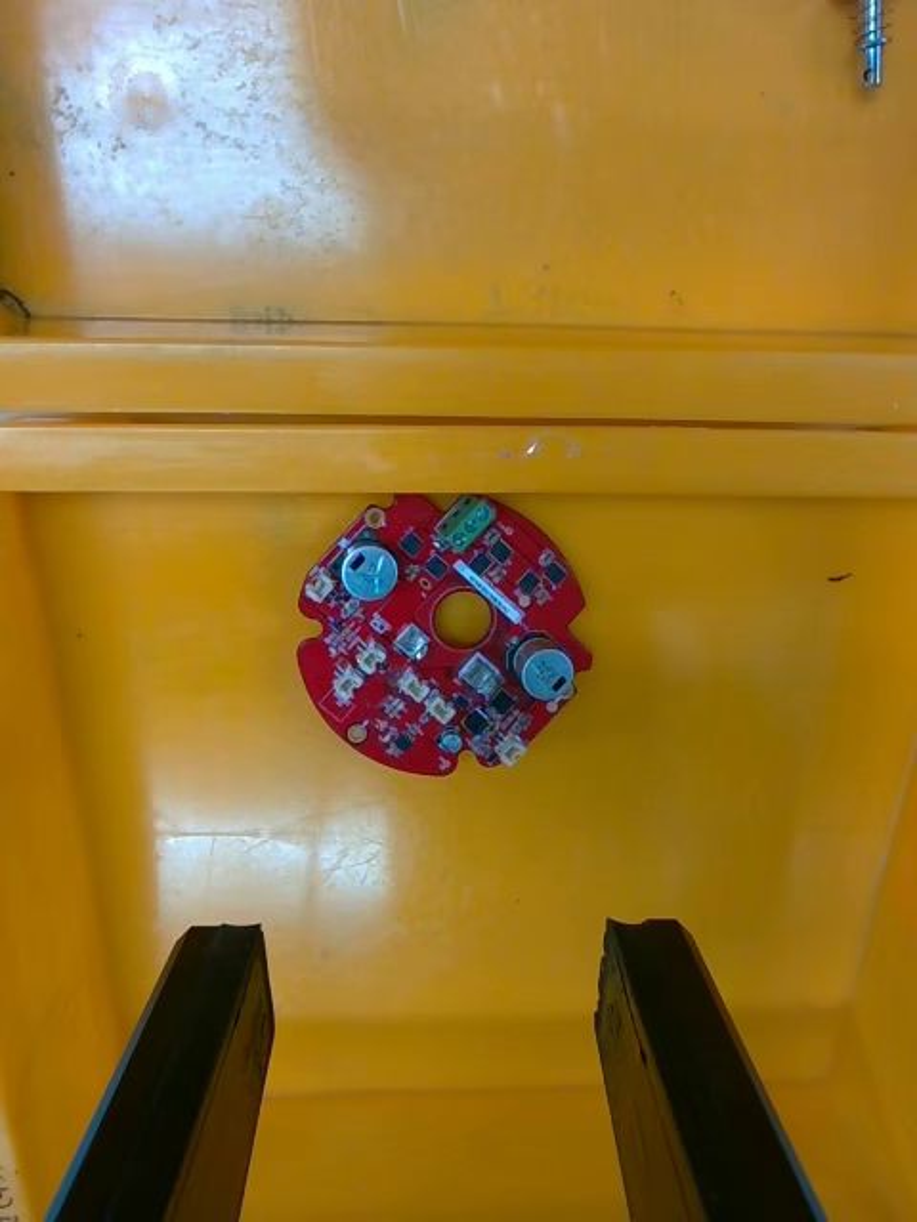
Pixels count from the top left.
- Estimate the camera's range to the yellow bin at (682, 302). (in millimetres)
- Approximately 217 mm.
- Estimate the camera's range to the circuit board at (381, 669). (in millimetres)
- Approximately 238 mm.
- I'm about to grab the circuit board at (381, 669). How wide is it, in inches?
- Approximately 3.6 in.
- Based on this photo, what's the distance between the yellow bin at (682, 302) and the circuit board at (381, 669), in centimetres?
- Approximately 14.2 cm.
